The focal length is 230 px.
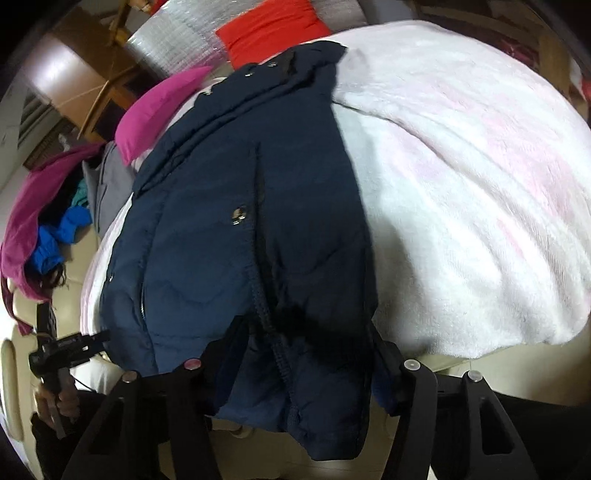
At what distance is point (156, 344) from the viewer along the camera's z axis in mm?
165

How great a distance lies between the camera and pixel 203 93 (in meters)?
0.38

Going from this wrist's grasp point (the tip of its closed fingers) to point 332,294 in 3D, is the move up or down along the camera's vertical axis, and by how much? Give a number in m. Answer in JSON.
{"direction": "up", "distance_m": 0.020}

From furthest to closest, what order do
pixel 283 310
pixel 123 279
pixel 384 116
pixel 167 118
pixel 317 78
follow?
pixel 167 118, pixel 123 279, pixel 317 78, pixel 384 116, pixel 283 310

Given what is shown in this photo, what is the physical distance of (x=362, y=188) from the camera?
0.13 m

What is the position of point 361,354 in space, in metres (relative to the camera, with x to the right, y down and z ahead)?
(0.028, 0.043, 0.094)

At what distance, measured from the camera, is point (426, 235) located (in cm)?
10.2

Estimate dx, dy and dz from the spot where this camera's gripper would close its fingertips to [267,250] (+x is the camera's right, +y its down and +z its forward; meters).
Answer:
(-0.020, -0.042, 0.005)

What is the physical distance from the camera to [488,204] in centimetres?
9.0

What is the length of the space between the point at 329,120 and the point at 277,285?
13.8cm

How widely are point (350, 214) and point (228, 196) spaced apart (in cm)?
10.0

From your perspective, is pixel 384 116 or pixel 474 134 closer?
pixel 474 134

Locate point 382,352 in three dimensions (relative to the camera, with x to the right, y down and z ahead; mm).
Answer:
(34, 38, 83)

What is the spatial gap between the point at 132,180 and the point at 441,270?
35.32 inches

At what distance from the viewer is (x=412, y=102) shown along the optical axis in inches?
5.67

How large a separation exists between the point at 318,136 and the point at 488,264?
0.14 metres

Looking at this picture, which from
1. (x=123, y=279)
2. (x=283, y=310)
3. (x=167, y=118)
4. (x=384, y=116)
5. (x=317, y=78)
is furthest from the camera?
(x=167, y=118)

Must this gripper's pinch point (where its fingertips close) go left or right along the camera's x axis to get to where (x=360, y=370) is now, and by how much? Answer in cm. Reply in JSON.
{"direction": "right", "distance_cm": 2.7}

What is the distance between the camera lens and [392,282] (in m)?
0.11

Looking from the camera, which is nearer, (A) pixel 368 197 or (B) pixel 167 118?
(A) pixel 368 197

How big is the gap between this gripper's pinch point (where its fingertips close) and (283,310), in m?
0.02

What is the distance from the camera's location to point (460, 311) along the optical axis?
0.08 m

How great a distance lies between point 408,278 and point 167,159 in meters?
0.41

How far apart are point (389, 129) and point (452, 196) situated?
0.07 m

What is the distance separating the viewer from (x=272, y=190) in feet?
0.50

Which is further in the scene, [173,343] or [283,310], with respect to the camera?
[173,343]

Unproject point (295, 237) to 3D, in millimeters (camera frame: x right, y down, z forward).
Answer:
(-2, -13, 130)
